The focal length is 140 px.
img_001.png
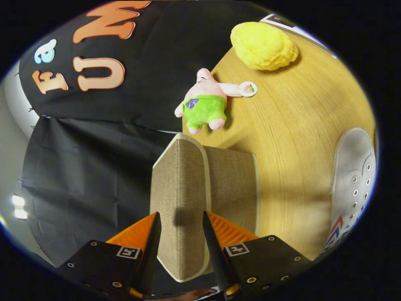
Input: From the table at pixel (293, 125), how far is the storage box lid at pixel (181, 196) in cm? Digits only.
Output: 24
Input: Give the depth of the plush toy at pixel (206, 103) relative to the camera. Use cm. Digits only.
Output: 34
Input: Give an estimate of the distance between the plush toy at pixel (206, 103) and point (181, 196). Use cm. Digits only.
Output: 28
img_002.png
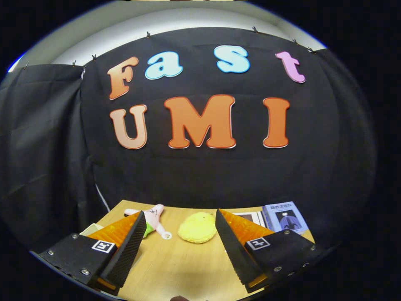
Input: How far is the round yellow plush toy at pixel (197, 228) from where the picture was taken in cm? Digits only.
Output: 45
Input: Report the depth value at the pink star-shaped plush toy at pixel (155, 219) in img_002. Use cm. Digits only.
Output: 54
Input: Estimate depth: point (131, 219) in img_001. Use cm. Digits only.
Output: 68
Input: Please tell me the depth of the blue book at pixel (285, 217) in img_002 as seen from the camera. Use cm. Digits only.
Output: 45
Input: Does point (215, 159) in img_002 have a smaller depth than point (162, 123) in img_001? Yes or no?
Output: yes
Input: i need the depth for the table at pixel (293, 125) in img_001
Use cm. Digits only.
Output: 21
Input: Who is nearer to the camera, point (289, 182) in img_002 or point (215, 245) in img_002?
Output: point (215, 245) in img_002
